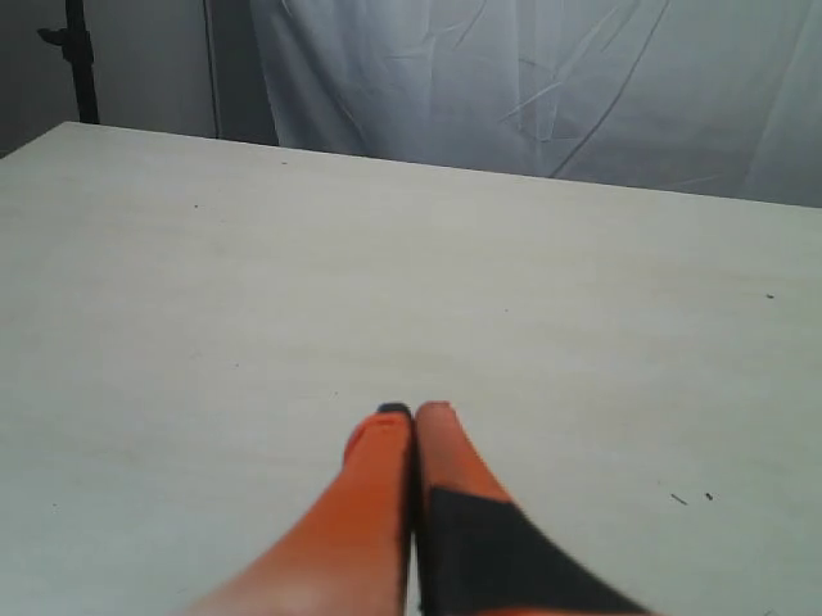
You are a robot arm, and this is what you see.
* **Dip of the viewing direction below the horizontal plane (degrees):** 35
